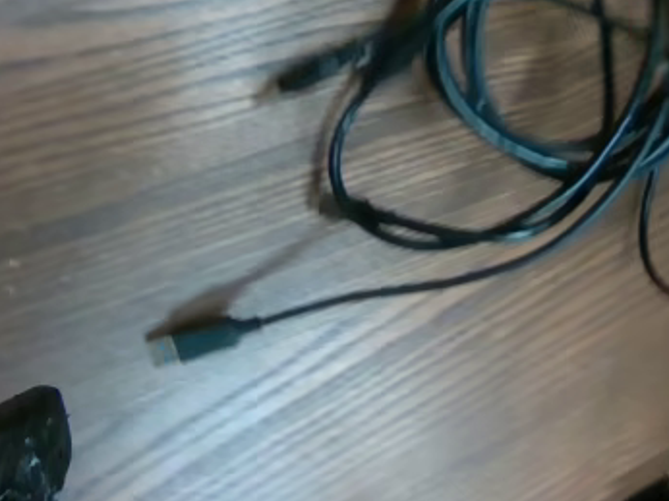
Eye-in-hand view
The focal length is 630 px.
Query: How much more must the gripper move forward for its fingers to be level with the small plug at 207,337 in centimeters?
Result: That'd be 15.2 cm.
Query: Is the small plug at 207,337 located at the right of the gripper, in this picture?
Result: No
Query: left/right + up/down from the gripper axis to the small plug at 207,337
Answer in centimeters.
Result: It's 7.7 cm left and 10.3 cm down in the gripper's frame.
